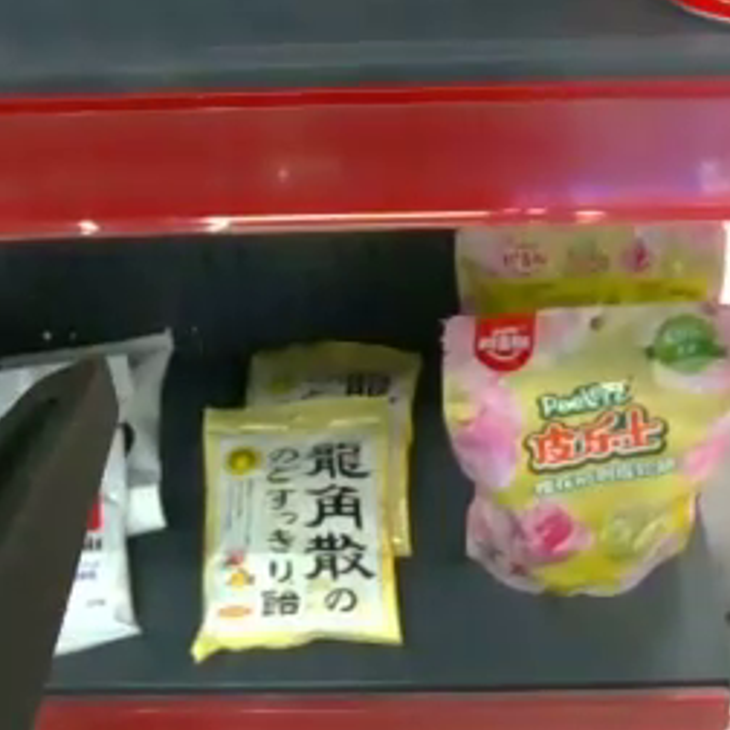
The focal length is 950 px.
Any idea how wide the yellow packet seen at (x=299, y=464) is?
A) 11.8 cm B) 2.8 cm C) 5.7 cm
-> A
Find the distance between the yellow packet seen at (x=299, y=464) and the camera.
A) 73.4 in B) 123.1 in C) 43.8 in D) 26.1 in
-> D
